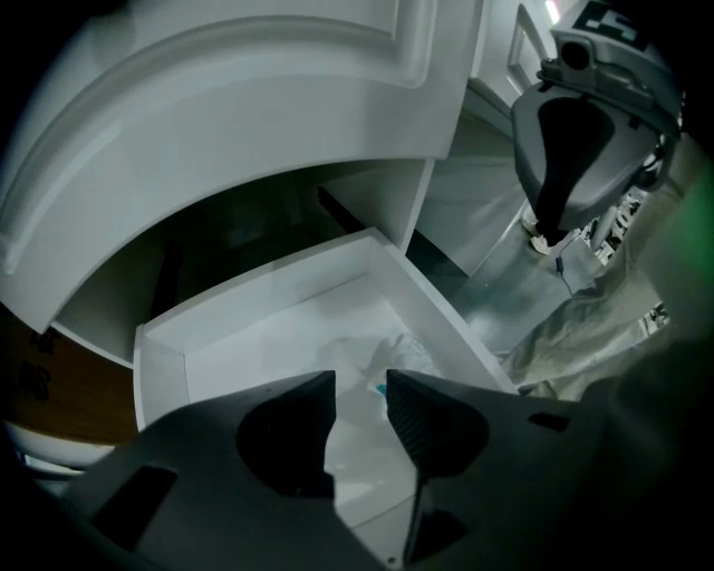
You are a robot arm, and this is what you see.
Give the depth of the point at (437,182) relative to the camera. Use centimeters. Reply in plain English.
The depth of the point at (437,182) is 67.6cm.
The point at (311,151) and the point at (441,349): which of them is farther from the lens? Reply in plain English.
Of the pair the point at (311,151) and the point at (441,349), the one farther out is the point at (441,349).
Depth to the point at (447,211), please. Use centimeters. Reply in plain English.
The distance from the camera to the point at (447,211) is 70.0cm.
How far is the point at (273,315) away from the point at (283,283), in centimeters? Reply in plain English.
The distance from the point at (273,315) to the point at (283,283) is 6.6cm.
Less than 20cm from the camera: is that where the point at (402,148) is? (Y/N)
Y.
